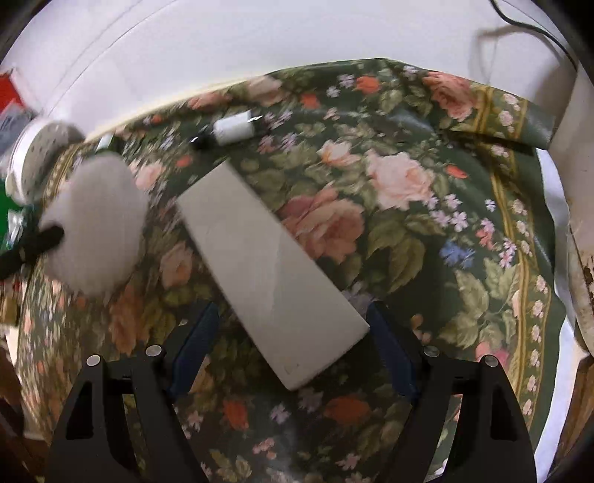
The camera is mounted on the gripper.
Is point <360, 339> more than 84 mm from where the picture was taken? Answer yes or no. Yes.
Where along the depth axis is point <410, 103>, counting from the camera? Depth: 174 mm.
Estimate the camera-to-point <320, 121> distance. Approximately 211 mm.
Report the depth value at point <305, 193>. Looks like 171 mm.
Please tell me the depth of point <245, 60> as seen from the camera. Maybe 187 mm.
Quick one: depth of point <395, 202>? 154 mm.
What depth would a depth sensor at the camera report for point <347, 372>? Around 112 mm.
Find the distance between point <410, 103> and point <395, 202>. Around 123 mm.
